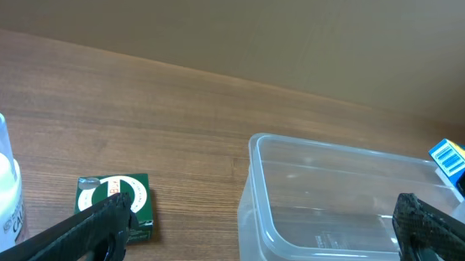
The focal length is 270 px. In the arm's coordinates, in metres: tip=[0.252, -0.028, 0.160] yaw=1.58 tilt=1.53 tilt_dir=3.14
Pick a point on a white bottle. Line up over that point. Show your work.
White bottle: at (10, 227)
Where the gripper would land: below the picture
Gap right in the picture ≈ -0.121 m
Gap up in the picture ≈ 0.035 m
Picture right, in the arm's axes = (cos(yaw), sin(yaw)) = (cos(1.58), sin(1.58)) = (-0.009, 1.000)
Picture up, in the arm's axes = (-sin(yaw), cos(yaw)) = (-1.000, -0.009)
Move = gap right × picture right + gap up × picture up = -0.121 × (-0.009, 1.000) + 0.035 × (-1.000, -0.009) = (-0.034, -0.121) m
New position = tip + move = (0.252, -0.028) + (-0.034, -0.121) = (0.218, -0.149) m
Length of the move = √((-0.034)² + (-0.121)²) = 0.126 m
Lined up to begin with (within 0.02 m)? 0.126 ≥ 0.02, so no
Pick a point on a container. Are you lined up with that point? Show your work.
Container: at (323, 190)
Where the gripper would land: below the picture
Gap right in the picture ≈ 0.121 m
Gap up in the picture ≈ 0.183 m
Picture right, in the arm's axes = (cos(yaw), sin(yaw)) = (cos(1.58), sin(1.58)) = (-0.009, 1.000)
Picture up, in the arm's axes = (-sin(yaw), cos(yaw)) = (-1.000, -0.009)
Move = gap right × picture right + gap up × picture up = 0.121 × (-0.009, 1.000) + 0.183 × (-1.000, -0.009) = (-0.184, 0.119) m
New position = tip + move = (0.252, -0.028) + (-0.184, 0.119) = (0.068, 0.091) m
Length of the move = √((-0.184)² + 0.119²) = 0.219 m
Lined up (within 0.02 m)? 0.219 ≥ 0.02, so no
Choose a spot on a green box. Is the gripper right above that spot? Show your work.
Green box: at (97, 186)
Where the gripper would land: below the picture
Gap right in the picture ≈ -0.118 m
Gap up in the picture ≈ 0.121 m
Picture right, in the arm's axes = (cos(yaw), sin(yaw)) = (cos(1.58), sin(1.58)) = (-0.009, 1.000)
Picture up, in the arm's axes = (-sin(yaw), cos(yaw)) = (-1.000, -0.009)
Move = gap right × picture right + gap up × picture up = -0.118 × (-0.009, 1.000) + 0.121 × (-1.000, -0.009) = (-0.120, -0.119) m
New position = tip + move = (0.252, -0.028) + (-0.120, -0.119) = (0.132, -0.147) m
Length of the move = √((-0.120)² + (-0.119)²) = 0.169 m
Lined up (within 0.02 m)? 0.169 ≥ 0.02, so no
